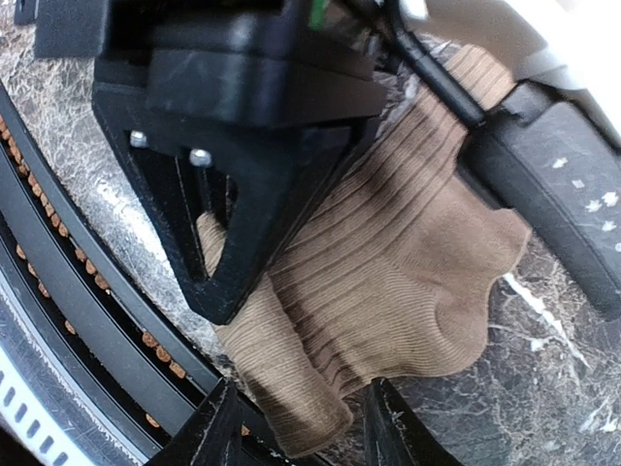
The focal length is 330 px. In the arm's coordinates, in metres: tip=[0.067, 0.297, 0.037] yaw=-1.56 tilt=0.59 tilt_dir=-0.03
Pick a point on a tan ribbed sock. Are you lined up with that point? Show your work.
Tan ribbed sock: pixel (375, 291)
Where the gripper would land: (302, 395)
Gap right in the image ~ 0.028 m
Gap up in the image ~ 0.034 m
Image right, in the arm's axes = (cos(yaw), sin(yaw)) = (cos(-1.56), sin(-1.56)) = (0.011, -1.000)
Image up, in the arm's axes = (-sin(yaw), cos(yaw)) = (1.000, 0.011)
Move = gap right * image right + gap up * image up = 0.028 * (0.011, -1.000) + 0.034 * (1.000, 0.011) = (0.034, -0.028) m
Target = tip + move = (0.067, 0.297) + (0.034, -0.028) = (0.101, 0.269) m
Distance to move = sqrt(0.034**2 + (-0.028)**2) = 0.044 m
Lined up (within 0.02 m)? 0.044 >= 0.02, so no
